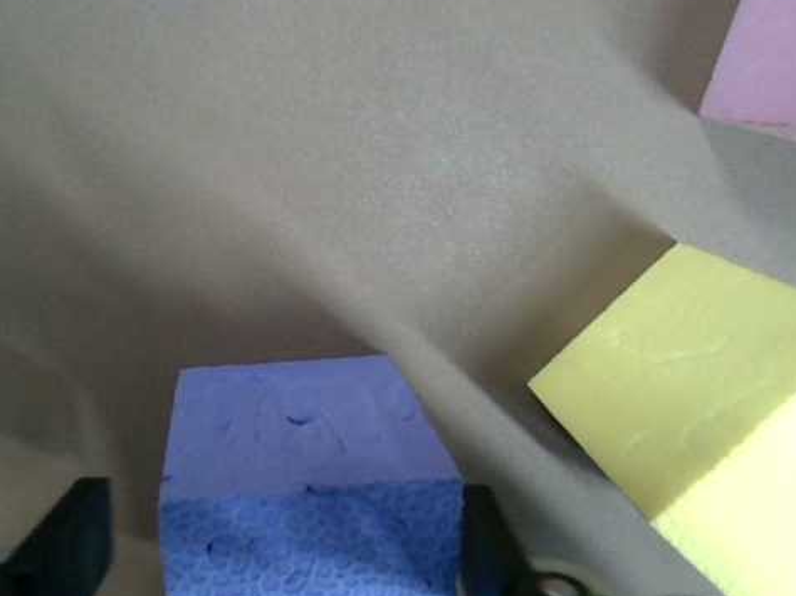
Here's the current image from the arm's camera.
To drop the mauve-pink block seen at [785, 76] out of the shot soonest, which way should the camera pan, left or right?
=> left
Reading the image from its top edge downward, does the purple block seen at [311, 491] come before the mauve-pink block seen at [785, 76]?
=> no
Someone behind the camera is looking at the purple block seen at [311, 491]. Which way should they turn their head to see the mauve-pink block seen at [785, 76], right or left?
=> right
